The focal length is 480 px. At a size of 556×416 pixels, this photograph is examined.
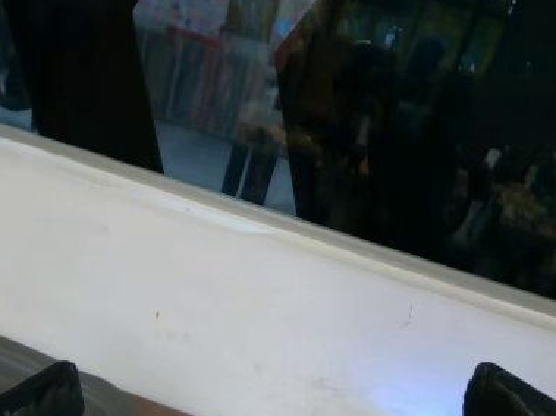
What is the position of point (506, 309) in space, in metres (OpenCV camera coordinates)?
(0.315, 0.141, 0.656)

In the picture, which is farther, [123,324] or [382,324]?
[123,324]

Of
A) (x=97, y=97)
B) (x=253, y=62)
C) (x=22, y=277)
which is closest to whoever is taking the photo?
(x=253, y=62)

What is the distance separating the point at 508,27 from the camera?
58.8cm

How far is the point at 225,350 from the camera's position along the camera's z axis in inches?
29.27

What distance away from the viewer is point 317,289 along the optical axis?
68.7 cm

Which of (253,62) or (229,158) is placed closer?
(253,62)

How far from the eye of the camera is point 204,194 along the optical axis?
27.46 inches

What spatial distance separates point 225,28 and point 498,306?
529 mm

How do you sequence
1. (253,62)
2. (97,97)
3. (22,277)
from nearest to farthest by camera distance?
(253,62) < (97,97) < (22,277)

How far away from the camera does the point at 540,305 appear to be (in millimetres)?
667

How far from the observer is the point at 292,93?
64.8 cm

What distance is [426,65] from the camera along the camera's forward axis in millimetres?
615

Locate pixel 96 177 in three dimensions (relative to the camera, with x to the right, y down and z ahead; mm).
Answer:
(-263, -43, 684)

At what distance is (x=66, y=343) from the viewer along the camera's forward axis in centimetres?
78.2

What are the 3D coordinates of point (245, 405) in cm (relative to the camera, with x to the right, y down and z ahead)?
(-5.3, 32.3, 77.0)

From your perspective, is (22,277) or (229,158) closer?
(229,158)

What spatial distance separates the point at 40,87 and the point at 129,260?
286 mm

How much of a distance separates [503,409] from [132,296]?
0.72m

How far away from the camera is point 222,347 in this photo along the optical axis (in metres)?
0.74

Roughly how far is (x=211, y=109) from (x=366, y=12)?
239 mm

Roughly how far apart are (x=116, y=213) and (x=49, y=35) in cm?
26.7

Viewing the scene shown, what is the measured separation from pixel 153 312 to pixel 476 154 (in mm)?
527
